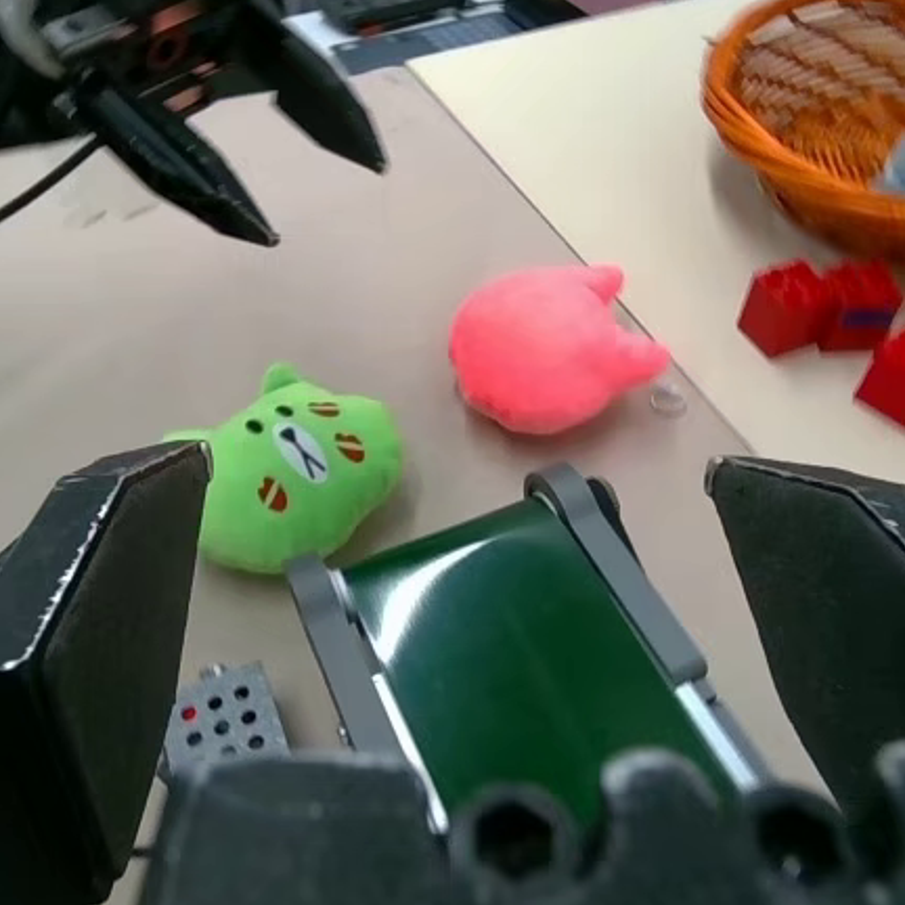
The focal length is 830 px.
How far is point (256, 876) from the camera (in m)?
0.04
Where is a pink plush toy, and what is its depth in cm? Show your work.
Pixel: (543, 357)
Endpoints: (462, 395), (608, 310)
Size in the image = sqrt((608 - 462)**2 + (395 - 310)**2) = 169 px
Real size ~ 8.0 cm
Distance = focal length * real size / size in the image = 830 * 8.0 / 169 = 39.3 cm
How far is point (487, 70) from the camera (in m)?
0.65
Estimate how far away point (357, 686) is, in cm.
25.2
